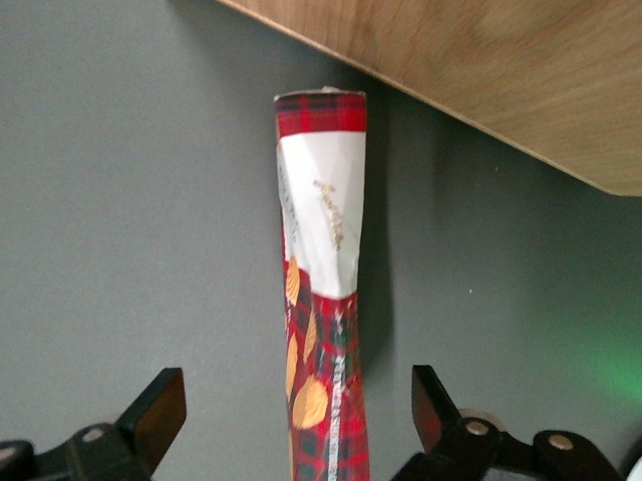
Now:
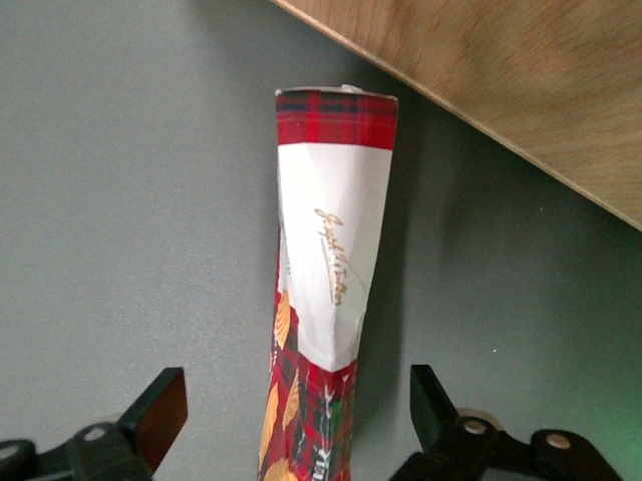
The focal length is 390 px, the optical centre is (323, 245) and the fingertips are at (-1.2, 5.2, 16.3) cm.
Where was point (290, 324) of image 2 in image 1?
[300, 282]
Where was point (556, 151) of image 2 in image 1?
[497, 120]
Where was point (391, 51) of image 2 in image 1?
[357, 52]
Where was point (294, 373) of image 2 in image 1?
[309, 316]
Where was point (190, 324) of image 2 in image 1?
[214, 297]
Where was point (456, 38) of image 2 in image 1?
[406, 40]
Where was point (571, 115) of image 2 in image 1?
[498, 92]
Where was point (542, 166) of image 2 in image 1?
[490, 133]
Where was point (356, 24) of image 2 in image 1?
[327, 33]
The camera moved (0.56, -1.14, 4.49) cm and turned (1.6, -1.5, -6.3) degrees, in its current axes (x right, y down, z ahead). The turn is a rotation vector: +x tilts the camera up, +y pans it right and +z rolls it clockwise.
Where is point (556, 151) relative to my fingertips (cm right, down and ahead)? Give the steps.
Same point in image 1: (497, 120)
Lens distortion: small
Corrected for the turn = (497, 120) rotated by (-1.6, 1.5, 6.3) degrees = (520, 151)
Disparity in x = 520 - 556 = -36 px
Pixels from centre = 520 - 323 = 197 px
Depth = (focal length * move right - pixels from centre * move ahead) / disparity = (390 * 0.56 - 197 * 4.49) / (-36) = (218.4 - 884.53) / (-36) = -666.13 / (-36) = 18.5 cm
Right of the camera = (x - centre x) * depth / focal length = (556 - 323) * 18.5 / 390 = 11.1 cm
Down from the camera = (y - centre y) * depth / focal length = (151 - 245) * 18.5 / 390 = -4.5 cm
Offset = (right, down, depth) - fingertips = (11.1, -4.5, 18.5) - (-1.2, 5.2, 16.3) = (12.3, -9.7, 2.2) cm
Between the fingers? no
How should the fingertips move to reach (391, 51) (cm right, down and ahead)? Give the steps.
Same point in image 1: (357, 52)
Lens distortion: small
Corrected for the turn = (357, 52) rotated by (-1.6, 1.5, 6.3) degrees = (387, 70)
Disparity in y = 70 - 51 = 19 px
Pixels from centre = 70 - 245 = -175 px
Depth = (focal length * move down - pixels from centre * move ahead) / disparity = (390 * (-1.14) - (-175) * 4.49) / 19 = (-444.6 - (-785.75)) / 19 = 341.15 / 19 = 18.0 cm
Right of the camera = (x - centre x) * depth / focal length = (391 - 323) * 18.0 / 390 = 3.1 cm
Down from the camera = (y - centre y) * depth / focal length = (51 - 245) * 18.0 / 390 = -9.0 cm
Offset = (right, down, depth) - fingertips = (3.1, -9.0, 18.0) - (-1.2, 5.2, 16.3) = (4.3, -14.2, 1.7) cm
Between the fingers? no
